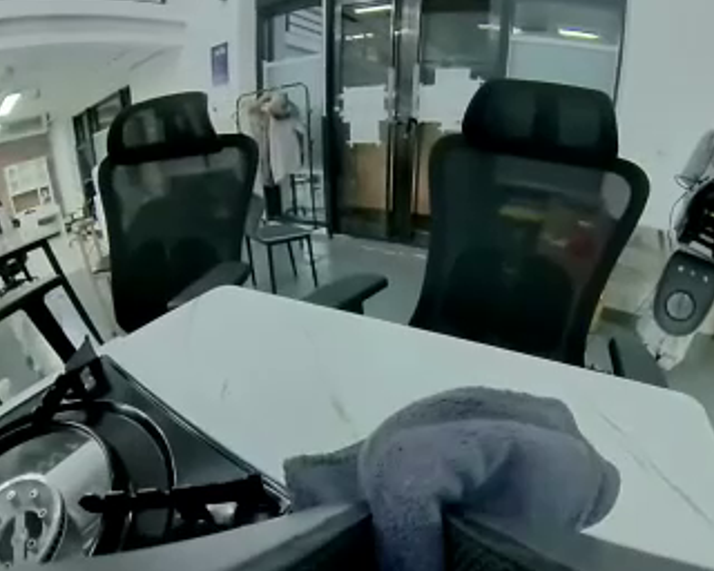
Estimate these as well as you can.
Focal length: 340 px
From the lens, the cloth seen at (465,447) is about 91 mm away.
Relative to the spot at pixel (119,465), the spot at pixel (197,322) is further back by 317 mm.
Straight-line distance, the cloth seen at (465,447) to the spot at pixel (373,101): 3483 mm.
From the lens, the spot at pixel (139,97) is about 4135 mm away.
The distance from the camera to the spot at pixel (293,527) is 74 mm.
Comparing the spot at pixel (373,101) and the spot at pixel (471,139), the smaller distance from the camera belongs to the spot at pixel (471,139).
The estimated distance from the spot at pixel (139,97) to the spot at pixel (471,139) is 5203 mm.
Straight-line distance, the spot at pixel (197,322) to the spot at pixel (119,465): 335 mm.
